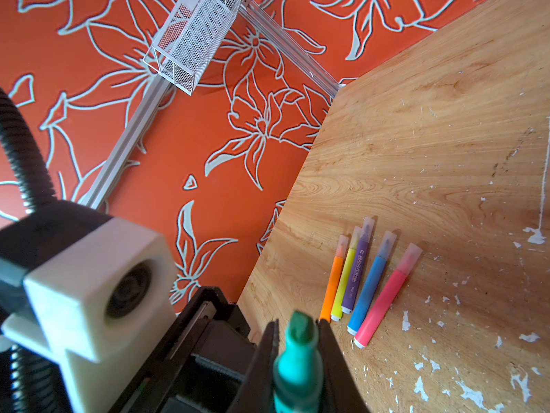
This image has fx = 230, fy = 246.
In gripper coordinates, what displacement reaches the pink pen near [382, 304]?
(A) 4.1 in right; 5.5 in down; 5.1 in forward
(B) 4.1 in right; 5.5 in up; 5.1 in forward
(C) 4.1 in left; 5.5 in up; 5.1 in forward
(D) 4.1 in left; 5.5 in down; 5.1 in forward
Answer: A
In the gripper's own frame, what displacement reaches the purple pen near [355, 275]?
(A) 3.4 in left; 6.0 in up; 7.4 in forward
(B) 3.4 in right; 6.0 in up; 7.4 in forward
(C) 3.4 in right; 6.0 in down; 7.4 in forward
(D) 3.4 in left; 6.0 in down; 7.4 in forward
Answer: C
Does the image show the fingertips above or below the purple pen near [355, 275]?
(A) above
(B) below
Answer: B
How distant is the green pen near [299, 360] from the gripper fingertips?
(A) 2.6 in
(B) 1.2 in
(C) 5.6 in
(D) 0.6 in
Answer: B
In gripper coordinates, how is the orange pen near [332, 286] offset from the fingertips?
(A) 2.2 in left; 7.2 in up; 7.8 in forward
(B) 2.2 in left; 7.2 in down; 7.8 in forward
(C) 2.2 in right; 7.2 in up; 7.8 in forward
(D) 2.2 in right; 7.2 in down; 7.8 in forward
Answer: D
